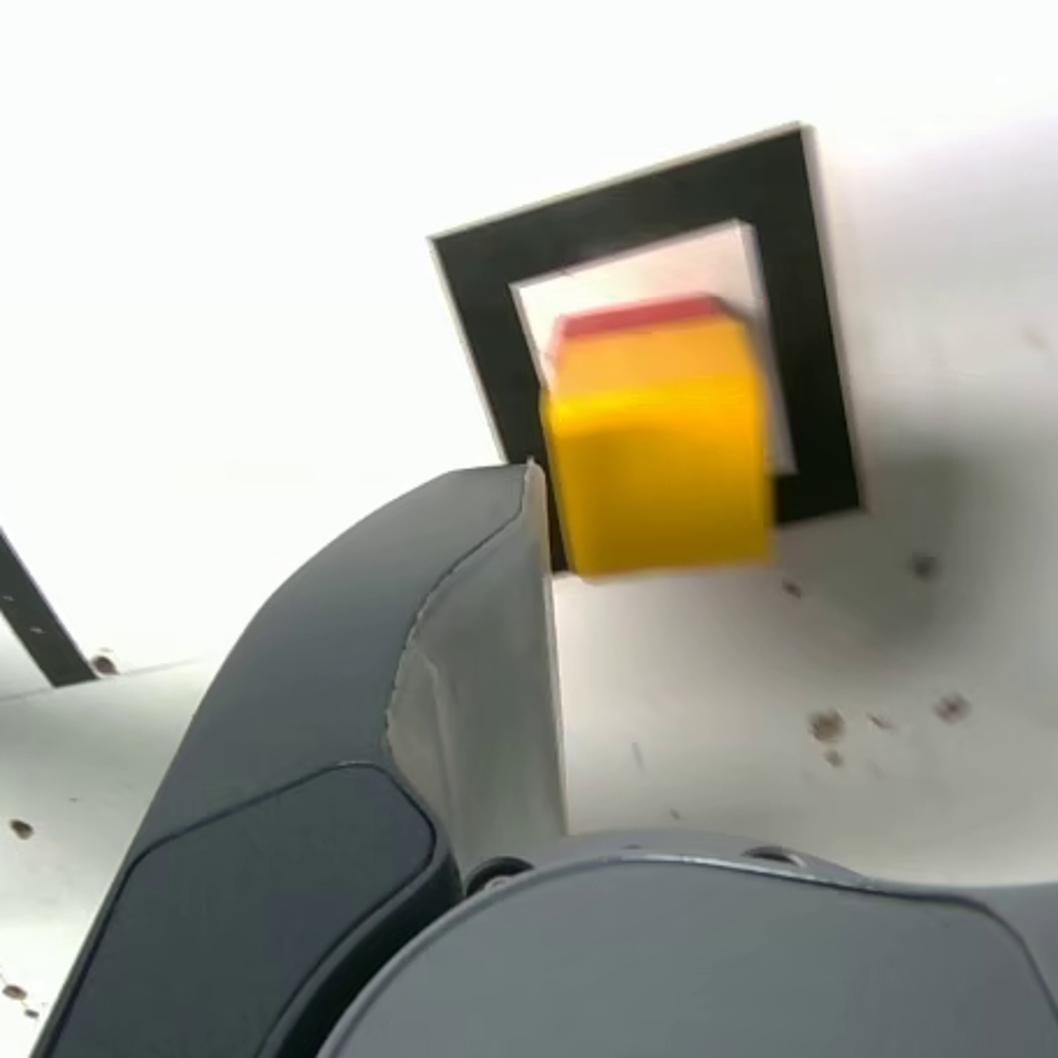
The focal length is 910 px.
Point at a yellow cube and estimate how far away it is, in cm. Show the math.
Position in the image: (657, 444)
Edges: (548, 445), (767, 425)
Size in the image = √((767 - 548)² + (445 - 425)²) = 220 px
True size ≈ 4.1 cm
Depth = focal length · true size / size in the image = 910 · 4.1 / 220 = 17.0 cm
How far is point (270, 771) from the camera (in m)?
0.075
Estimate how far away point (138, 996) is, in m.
0.060
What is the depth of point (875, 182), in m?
0.219
